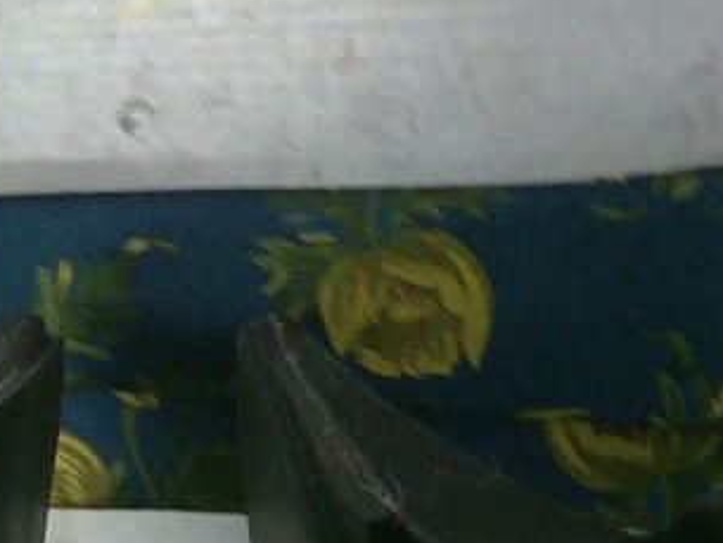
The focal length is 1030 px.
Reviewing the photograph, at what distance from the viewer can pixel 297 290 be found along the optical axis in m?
0.158

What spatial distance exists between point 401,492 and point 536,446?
0.078 m

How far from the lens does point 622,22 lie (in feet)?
0.515

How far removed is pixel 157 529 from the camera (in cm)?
17.8

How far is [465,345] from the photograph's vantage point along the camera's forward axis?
6.20 inches

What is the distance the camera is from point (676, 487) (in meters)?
0.159

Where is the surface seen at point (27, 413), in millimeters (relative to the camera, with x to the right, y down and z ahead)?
(-40, 17, 119)

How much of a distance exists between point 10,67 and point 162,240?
0.042 metres

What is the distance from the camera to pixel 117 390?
6.57 inches

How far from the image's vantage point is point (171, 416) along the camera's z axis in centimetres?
16.6

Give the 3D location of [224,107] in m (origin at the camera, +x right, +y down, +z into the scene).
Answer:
(-0.022, -0.027, 0.166)

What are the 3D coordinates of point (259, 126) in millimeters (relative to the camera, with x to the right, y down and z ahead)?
(-17, -23, 165)

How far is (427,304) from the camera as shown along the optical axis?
157 millimetres

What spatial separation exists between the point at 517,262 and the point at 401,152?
0.081 ft

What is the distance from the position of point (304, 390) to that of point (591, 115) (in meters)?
0.072

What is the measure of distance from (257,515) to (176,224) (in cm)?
4.8

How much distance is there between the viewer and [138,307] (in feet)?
0.525

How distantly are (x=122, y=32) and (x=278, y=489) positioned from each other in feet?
0.283
